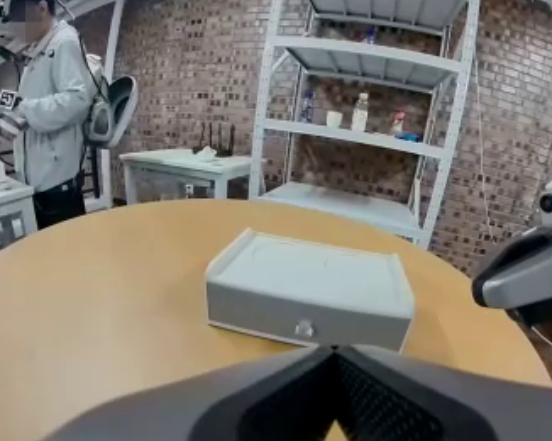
[INFO] pixel of the white shelf rack: (364,97)
